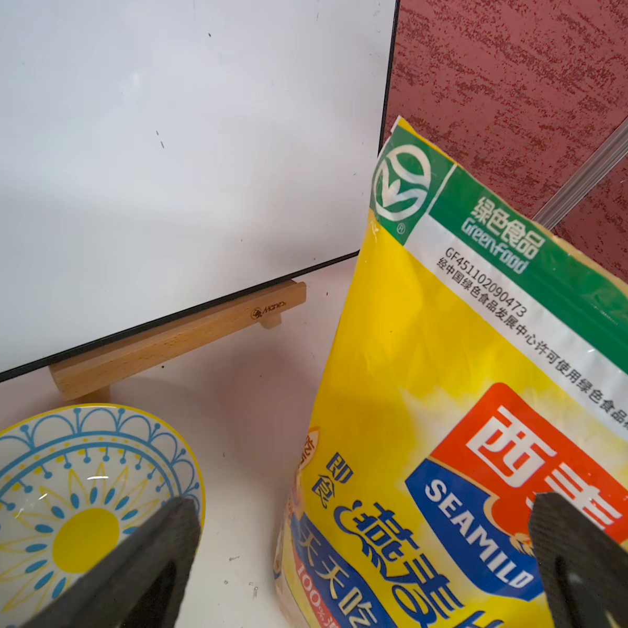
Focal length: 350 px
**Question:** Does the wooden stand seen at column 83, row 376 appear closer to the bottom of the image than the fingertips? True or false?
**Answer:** false

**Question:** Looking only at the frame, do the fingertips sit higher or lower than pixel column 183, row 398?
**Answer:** lower

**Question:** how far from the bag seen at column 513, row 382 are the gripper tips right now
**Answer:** about 83 millimeters

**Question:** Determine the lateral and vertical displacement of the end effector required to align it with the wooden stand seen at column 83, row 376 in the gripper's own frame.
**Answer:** left: 171 millimeters / down: 42 millimeters

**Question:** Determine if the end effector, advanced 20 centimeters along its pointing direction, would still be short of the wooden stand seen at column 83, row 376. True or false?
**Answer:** false

